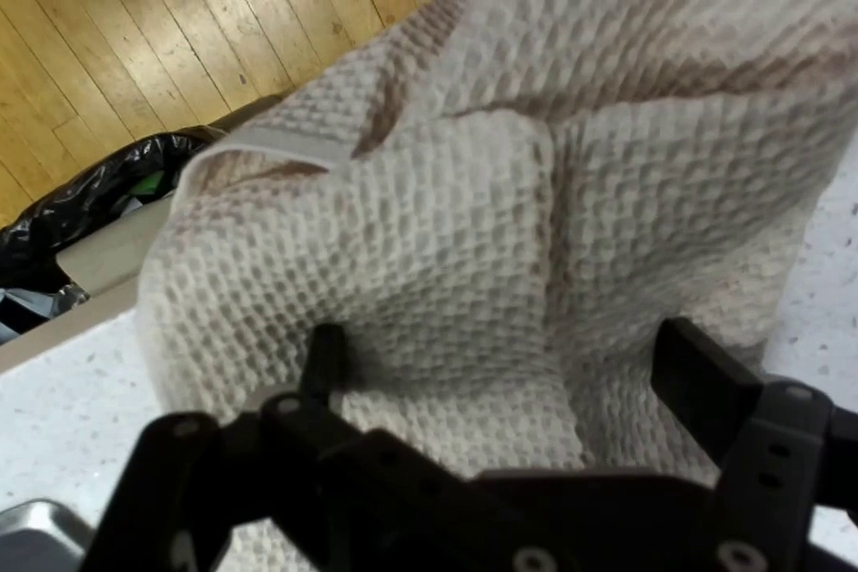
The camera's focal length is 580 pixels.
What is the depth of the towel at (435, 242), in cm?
13.7
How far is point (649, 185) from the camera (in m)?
0.12
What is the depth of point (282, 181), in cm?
12.9
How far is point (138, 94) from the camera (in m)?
1.00
